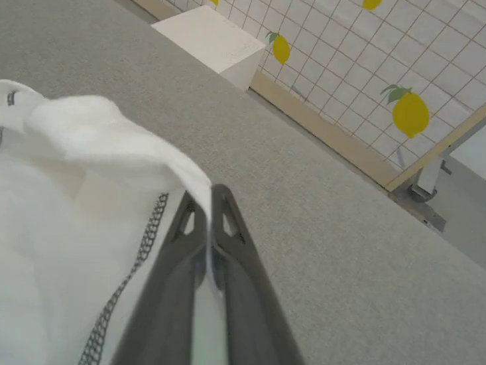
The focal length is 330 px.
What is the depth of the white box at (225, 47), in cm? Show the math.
True size ≈ 24.6 cm
Edge pixels: (179, 14), (256, 69)
Apparent size = sqrt((256 - 179)^2 + (69 - 14)^2) = 95 px
Depth = focal length * true size / apparent size = 330 * 24.6 / 95 = 85.5 cm
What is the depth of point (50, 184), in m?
0.219
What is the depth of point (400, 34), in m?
0.641
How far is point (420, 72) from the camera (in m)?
0.650
